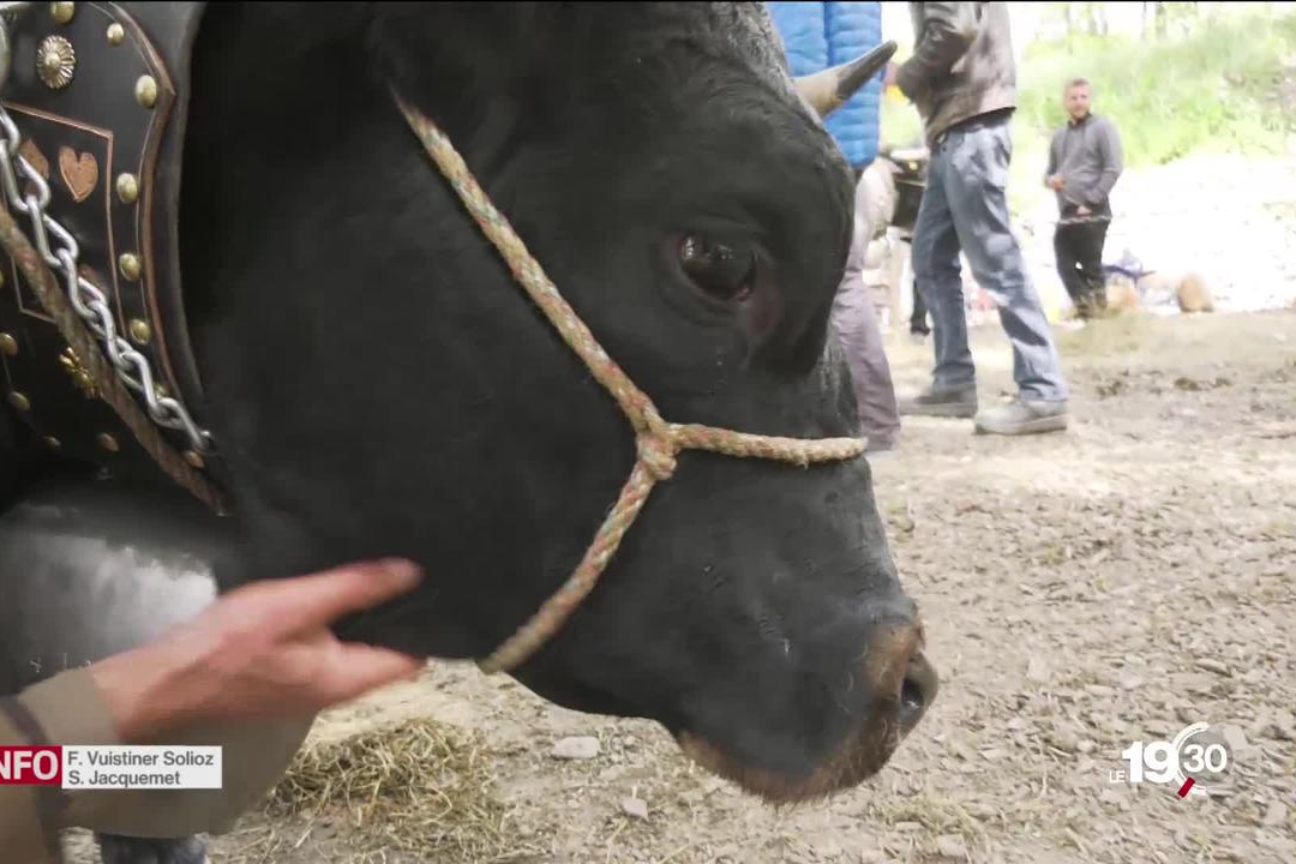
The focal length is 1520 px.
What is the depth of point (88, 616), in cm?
191.0
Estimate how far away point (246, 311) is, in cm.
180.9
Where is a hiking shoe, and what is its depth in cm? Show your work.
Pixel: (1021, 419)
Endpoints: (976, 423), (1065, 414)
Span in pixels = √((1065 - 976)² + (423 - 414)²) = 89 px
Actual span ≈ 29.0 cm
Distance = focal length · actual span / span in pixels = 1520 · 29.0 / 89 = 495.3 cm
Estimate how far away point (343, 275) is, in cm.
177.6
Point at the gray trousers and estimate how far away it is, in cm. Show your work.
Pixel: (989, 257)
Endpoints: (953, 131), (1020, 395)
Span in pixels = √((1020 - 953)² + (395 - 131)²) = 272 px
Actual span ≈ 86.1 cm
Distance = focal length · actual span / span in pixels = 1520 · 86.1 / 272 = 481.1 cm
